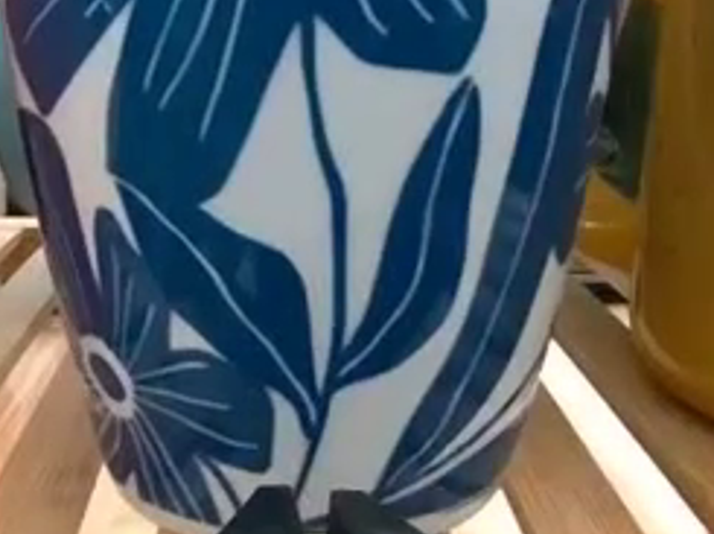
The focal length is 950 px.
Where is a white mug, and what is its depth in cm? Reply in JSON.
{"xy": [316, 161], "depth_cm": 11.2}
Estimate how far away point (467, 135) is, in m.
0.112
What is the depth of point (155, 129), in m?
0.114
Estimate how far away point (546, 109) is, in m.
0.114
